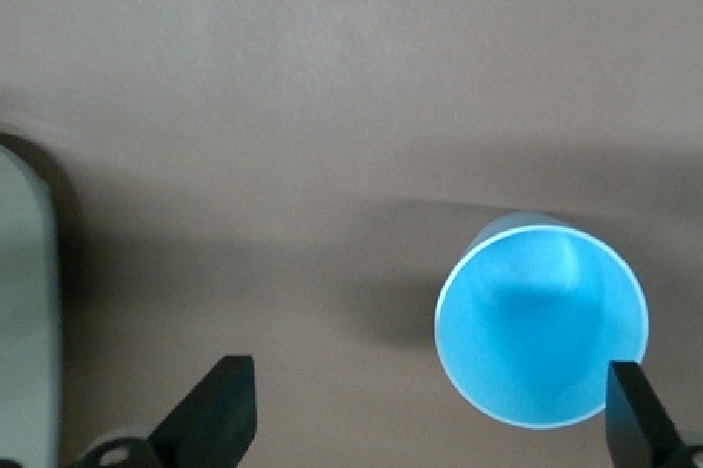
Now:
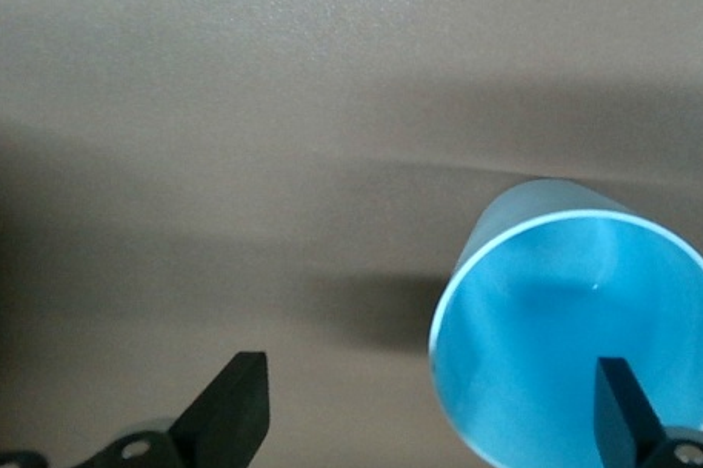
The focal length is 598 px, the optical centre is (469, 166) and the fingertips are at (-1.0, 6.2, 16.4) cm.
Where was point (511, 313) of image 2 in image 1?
[498, 315]
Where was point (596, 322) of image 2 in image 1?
[562, 320]
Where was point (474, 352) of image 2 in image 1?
[467, 336]
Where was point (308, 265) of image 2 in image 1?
[339, 277]
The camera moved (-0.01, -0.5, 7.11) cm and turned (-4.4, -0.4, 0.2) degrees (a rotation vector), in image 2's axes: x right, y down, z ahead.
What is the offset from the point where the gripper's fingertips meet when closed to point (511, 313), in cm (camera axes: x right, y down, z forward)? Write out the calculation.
In image 1: (498, 315)
Lens distortion: small
With the camera's turn undone = (498, 315) rotated by (4.4, 0.4, -0.2) degrees = (502, 267)
Disparity in y = 267 − 313 = -46 px
Pixels from centre = 267 − 166 = 101 px
Depth = (focal length × move down − pixels from centre × move ahead) ÷ disparity = (598 × (-0.5) − 101 × 7.11) ÷ (-46) = (-299 − 718.11) ÷ (-46) = -1017.11 ÷ (-46) = 22.1 cm
Right of the camera = (x − centre x) × depth ÷ focal length = (511 − 469) × 22.1 ÷ 598 = 1.6 cm
Down from the camera = (y − centre y) × depth ÷ focal length = (313 − 166) × 22.1 ÷ 598 = 5.4 cm
From the fingertips = (right, down, depth) − fingertips = (1.6, 5.4, 22.1) − (-1.0, 6.2, 16.4) = (2.6, -0.8, 5.7) cm
Between the fingers? no
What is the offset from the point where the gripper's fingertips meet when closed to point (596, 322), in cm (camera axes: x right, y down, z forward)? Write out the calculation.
In image 1: (562, 320)
Lens distortion: small
With the camera's turn undone = (562, 320) rotated by (4.4, 0.4, -0.2) degrees = (565, 272)
Disparity in y = 272 − 322 = -50 px
Pixels from centre = 272 − 166 = 106 px
Depth = (focal length × move down − pixels from centre × move ahead) ÷ disparity = (598 × (-0.5) − 106 × 7.11) ÷ (-50) = (-299 − 753.66) ÷ (-50) = -1052.66 ÷ (-50) = 21.1 cm
Right of the camera = (x − centre x) × depth ÷ focal length = (596 − 469) × 21.1 ÷ 598 = 4.5 cm
Down from the camera = (y − centre y) × depth ÷ focal length = (322 − 166) × 21.1 ÷ 598 = 5.5 cm
From the fingertips = (right, down, depth) − fingertips = (4.5, 5.5, 21.1) − (-1.0, 6.2, 16.4) = (5.5, -0.7, 4.7) cm
Between the fingers? no
